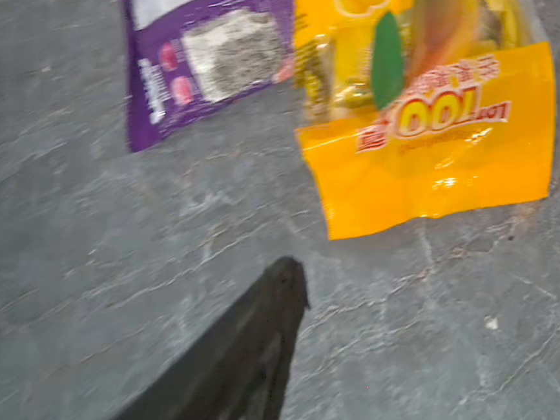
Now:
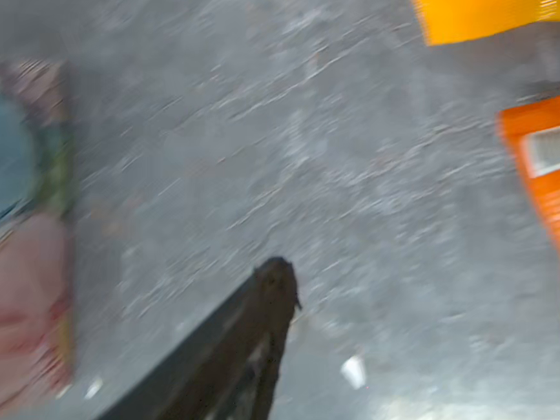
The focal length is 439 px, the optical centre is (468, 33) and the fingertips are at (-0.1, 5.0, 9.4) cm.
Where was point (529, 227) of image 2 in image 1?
[405, 395]
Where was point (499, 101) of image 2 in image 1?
[384, 281]
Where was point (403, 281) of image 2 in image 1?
out of view
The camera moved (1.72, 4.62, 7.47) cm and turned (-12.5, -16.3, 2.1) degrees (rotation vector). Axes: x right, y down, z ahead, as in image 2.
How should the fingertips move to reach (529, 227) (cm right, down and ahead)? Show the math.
In image 1: (405, 395)
Lens distortion: small, but non-square pixels can throw off triangulation
Estimated depth ≈ 18.8 cm
Right of the camera ≈ 2.6 cm
Down from the camera ≈ 7.8 cm
From the fingertips = (right, down, depth) - fingertips = (2.6, 7.8, 18.8) - (-0.1, 5.0, 9.4) = (2.7, 2.8, 9.4) cm
Between the fingers? no
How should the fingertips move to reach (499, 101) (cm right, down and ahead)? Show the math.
In image 1: (384, 281)
Lens distortion: small, but non-square pixels can throw off triangulation
Estimated depth ≈ 20.4 cm
Right of the camera ≈ 1.4 cm
Down from the camera ≈ 2.9 cm
From the fingertips = (right, down, depth) - fingertips = (1.4, 2.9, 20.4) - (-0.1, 5.0, 9.4) = (1.5, -2.1, 11.0) cm
Between the fingers? no
